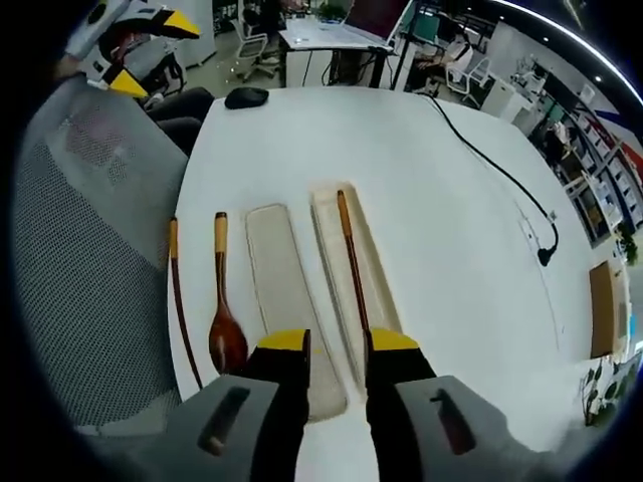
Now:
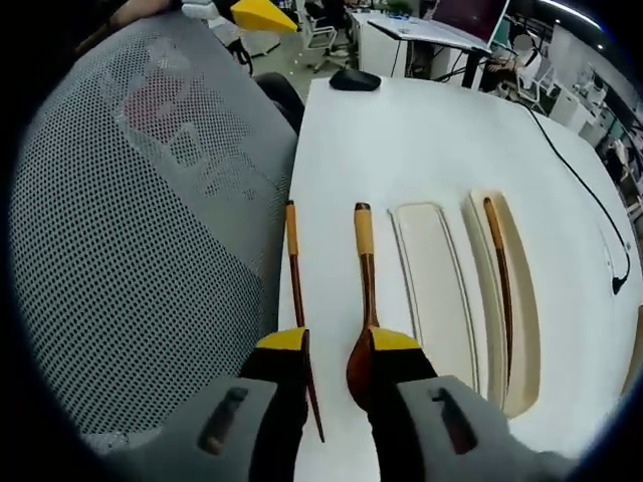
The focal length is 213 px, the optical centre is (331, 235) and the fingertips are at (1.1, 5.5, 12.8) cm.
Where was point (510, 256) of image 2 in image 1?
[362, 241]
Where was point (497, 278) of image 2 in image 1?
[344, 262]
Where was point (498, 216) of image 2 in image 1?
[349, 206]
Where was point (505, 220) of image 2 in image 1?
[355, 209]
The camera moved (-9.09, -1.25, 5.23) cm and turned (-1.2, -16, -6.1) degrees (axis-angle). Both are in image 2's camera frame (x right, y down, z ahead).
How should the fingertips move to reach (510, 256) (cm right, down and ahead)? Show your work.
In image 1: (362, 241)
Lens distortion: too large to triangulate
Estimated depth ≈ 16.3 cm
Right of the camera ≈ 18.7 cm
Down from the camera ≈ 2.2 cm
Offset = (right, down, depth) − fingertips = (18.7, 2.2, 16.3) − (1.1, 5.5, 12.8) = (17.6, -3.3, 3.5) cm
Would the fingertips close on that exact spot? no
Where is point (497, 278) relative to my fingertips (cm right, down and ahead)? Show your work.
In image 1: (344, 262)
Lens distortion: too large to triangulate
Estimated depth ≈ 15.5 cm
Right of the camera ≈ 15.9 cm
Down from the camera ≈ 4.1 cm
Offset = (right, down, depth) − fingertips = (15.9, 4.1, 15.5) − (1.1, 5.5, 12.8) = (14.8, -1.4, 2.7) cm
Would the fingertips close on that exact spot? no
